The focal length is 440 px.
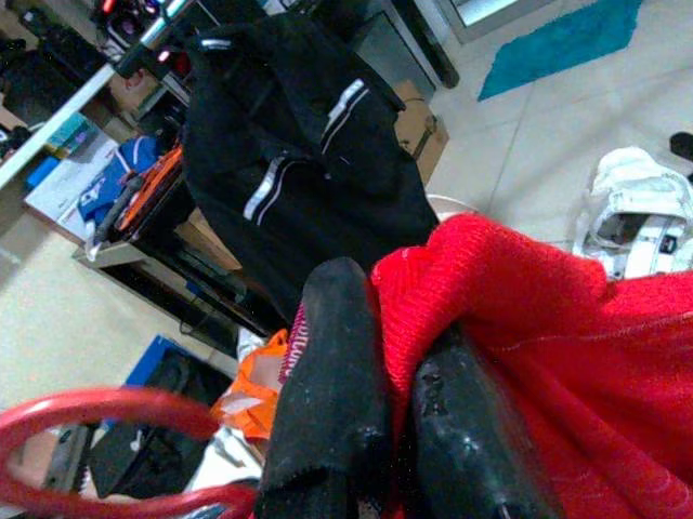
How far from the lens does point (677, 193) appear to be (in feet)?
2.635

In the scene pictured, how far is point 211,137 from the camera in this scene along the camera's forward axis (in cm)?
57.3

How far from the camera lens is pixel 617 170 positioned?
39.90 inches

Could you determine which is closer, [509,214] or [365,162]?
[365,162]

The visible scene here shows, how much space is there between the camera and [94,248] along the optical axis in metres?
1.433

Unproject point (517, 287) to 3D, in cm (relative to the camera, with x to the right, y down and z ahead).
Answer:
(3.0, 0.5, 7.6)

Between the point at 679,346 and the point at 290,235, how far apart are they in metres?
0.569

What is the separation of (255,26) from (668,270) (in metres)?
0.820

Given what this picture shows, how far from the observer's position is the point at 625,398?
94mm

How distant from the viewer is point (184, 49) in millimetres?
553

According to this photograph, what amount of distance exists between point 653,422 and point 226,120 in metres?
0.576

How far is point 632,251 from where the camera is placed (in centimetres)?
85.3

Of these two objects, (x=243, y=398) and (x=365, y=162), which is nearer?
(x=365, y=162)

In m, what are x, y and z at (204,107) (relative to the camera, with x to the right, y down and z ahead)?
(-0.182, -0.192, 0.564)

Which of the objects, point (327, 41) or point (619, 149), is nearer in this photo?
point (327, 41)

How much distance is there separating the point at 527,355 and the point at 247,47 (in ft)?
2.023

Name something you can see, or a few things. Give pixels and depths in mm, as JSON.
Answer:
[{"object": "red garment", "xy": [520, 325], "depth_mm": 83}]

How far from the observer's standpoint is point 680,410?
9.0 cm
